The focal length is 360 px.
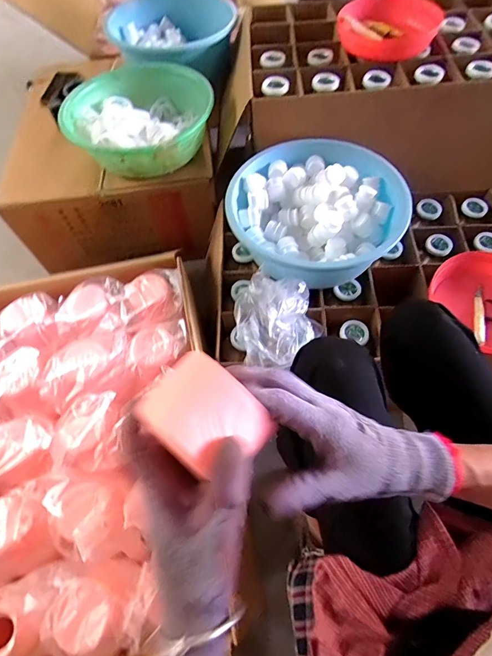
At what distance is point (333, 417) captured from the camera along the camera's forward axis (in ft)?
0.817

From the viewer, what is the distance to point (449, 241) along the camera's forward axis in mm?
932

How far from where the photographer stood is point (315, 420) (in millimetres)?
244

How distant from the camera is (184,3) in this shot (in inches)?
46.60

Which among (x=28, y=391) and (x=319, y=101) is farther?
(x=319, y=101)

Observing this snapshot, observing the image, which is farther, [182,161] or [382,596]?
[182,161]

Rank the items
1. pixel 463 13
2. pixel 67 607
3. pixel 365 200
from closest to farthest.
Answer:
pixel 67 607
pixel 365 200
pixel 463 13

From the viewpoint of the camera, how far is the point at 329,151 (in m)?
0.883

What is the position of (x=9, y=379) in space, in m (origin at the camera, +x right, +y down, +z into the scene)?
(-0.426, 0.093, 0.662)

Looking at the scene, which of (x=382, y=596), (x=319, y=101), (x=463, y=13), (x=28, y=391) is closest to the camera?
(x=382, y=596)

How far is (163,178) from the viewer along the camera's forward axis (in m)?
0.913

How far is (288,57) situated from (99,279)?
30.48 inches

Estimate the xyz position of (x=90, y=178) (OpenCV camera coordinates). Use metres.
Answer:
(-0.395, -0.378, 0.949)

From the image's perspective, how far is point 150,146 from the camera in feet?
2.627

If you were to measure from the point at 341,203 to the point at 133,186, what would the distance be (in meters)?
0.494

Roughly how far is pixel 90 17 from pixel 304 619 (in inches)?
83.06

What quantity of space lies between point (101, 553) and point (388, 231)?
33.08 inches

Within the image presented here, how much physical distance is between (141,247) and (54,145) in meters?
0.332

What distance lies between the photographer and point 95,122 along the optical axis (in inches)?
33.62

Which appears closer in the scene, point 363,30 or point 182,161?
point 182,161

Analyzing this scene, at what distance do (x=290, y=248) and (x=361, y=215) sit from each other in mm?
176

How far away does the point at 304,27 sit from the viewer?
50.45 inches

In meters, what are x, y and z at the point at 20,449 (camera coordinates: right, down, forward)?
(-0.368, 0.199, 0.597)
